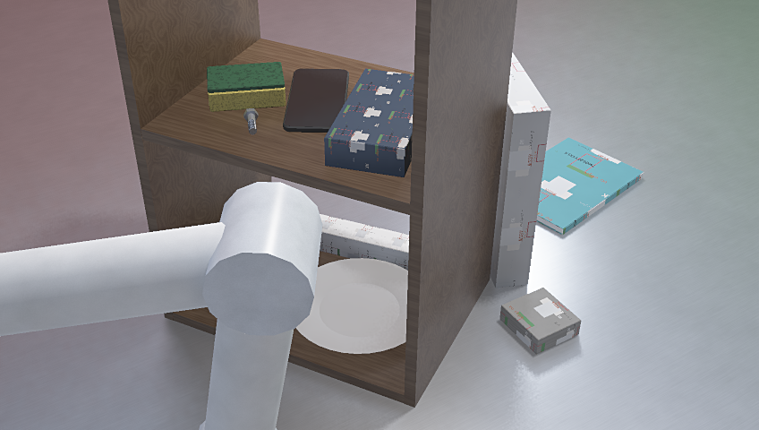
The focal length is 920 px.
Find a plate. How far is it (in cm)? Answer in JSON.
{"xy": [358, 306], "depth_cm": 131.3}
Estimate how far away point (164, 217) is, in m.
1.225
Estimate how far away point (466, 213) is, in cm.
117.1
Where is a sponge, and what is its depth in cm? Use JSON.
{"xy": [245, 86], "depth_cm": 114.7}
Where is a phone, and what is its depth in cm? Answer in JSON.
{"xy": [315, 99], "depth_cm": 117.1}
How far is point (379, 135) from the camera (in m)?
1.045
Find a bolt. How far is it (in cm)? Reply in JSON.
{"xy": [251, 119], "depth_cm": 112.3}
